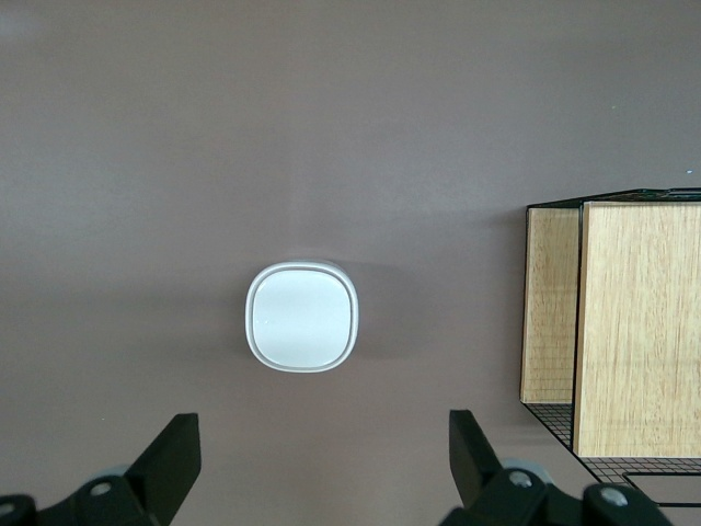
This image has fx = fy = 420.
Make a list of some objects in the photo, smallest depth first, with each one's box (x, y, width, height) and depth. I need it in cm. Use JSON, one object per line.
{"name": "light wooden board", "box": [573, 203, 128, 254], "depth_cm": 47.5}
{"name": "light wooden board", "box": [520, 208, 59, 195], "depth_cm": 60.9}

